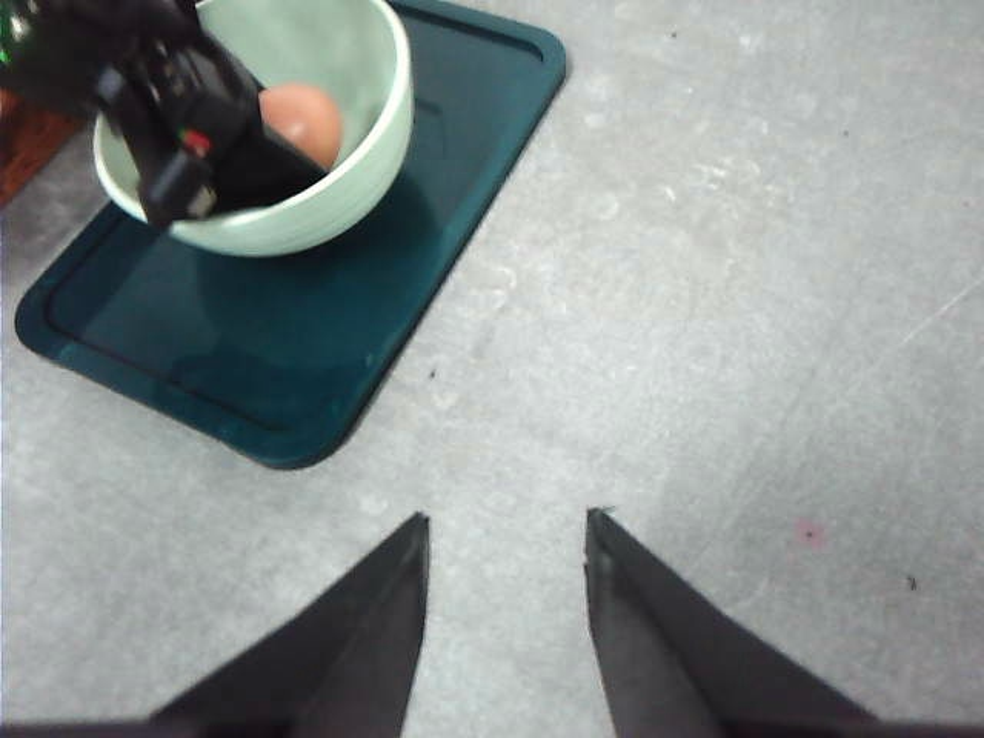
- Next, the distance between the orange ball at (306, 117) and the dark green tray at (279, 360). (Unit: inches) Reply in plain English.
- Straight line: 4.0 inches.
